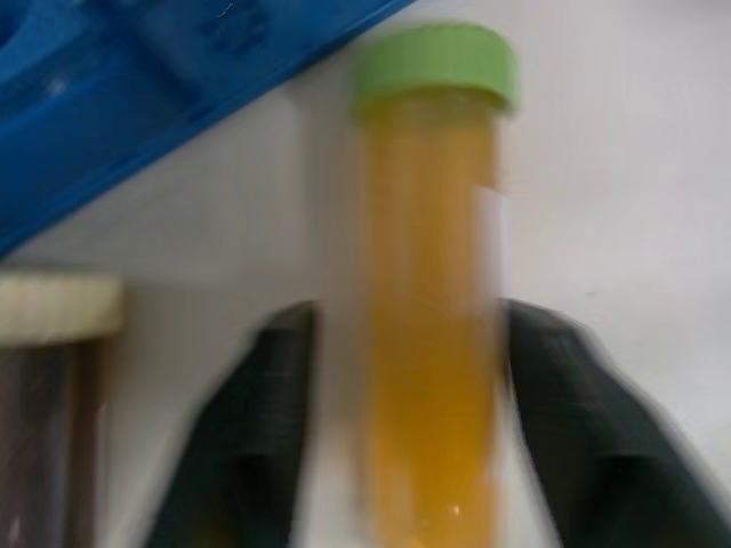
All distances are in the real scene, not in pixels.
What's the spatial distance between pixel x=407, y=529 and pixel x=127, y=387? Tell me briefly.
Answer:
Around 7.6 centimeters.
The cream-capped dark tube at x=51, y=387 — depth? Tell me briefly.
Answer:
Approximately 9.6 centimeters.
Which is further off, pixel x=127, y=387 or pixel x=407, y=529? Answer in a sentence.
Answer:
The more distant is pixel x=127, y=387.
Give me the depth of pixel x=484, y=324. Tell me briefly.
Answer:
9.2 centimeters, roughly.
